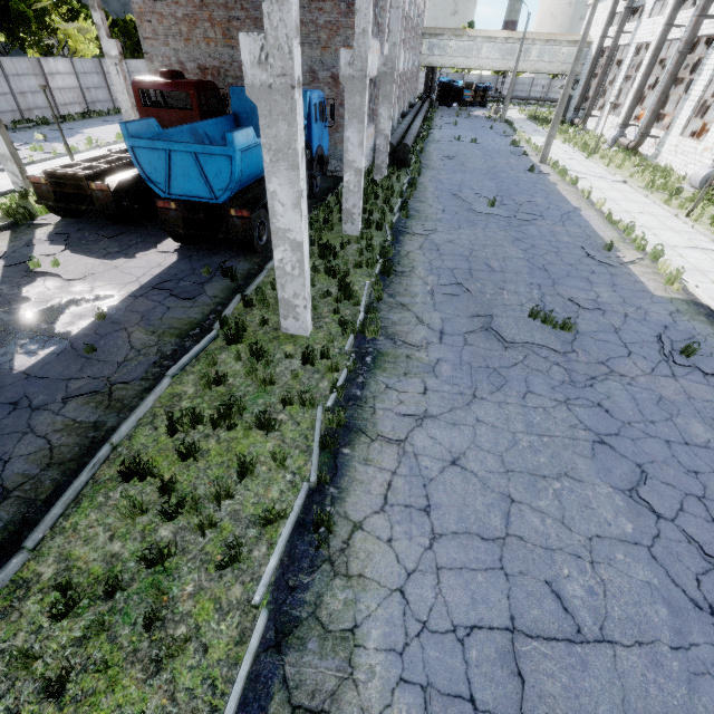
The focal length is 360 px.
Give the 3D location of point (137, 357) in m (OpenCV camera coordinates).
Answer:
(-4.28, 0.01, 6.98)

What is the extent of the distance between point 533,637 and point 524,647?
18 centimetres

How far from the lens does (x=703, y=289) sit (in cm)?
1041

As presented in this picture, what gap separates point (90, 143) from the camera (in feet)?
66.9

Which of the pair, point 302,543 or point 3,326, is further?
point 3,326

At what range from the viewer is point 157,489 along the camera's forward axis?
4645 mm

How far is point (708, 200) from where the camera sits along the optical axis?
1739cm

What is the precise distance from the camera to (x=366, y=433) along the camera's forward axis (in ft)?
18.8

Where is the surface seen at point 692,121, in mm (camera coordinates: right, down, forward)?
(22053, -15522, 23484)

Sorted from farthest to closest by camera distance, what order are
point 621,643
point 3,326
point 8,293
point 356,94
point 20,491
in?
point 356,94, point 8,293, point 3,326, point 20,491, point 621,643

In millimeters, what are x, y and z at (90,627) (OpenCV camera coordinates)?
(-2770, 2817, 3717)

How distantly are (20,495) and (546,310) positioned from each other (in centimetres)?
1067

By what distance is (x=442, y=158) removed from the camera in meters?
22.9

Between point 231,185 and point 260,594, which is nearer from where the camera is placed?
point 260,594

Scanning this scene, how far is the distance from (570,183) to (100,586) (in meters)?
24.1

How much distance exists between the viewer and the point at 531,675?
3559 mm

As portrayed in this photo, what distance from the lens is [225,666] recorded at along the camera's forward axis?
353 centimetres

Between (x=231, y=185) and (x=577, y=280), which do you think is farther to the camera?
(x=577, y=280)

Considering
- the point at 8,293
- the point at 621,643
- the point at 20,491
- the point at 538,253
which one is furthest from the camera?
the point at 538,253

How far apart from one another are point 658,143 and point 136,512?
1437 inches

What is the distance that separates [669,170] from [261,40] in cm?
2710

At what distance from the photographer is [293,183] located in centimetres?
582

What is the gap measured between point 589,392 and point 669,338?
3.44 metres
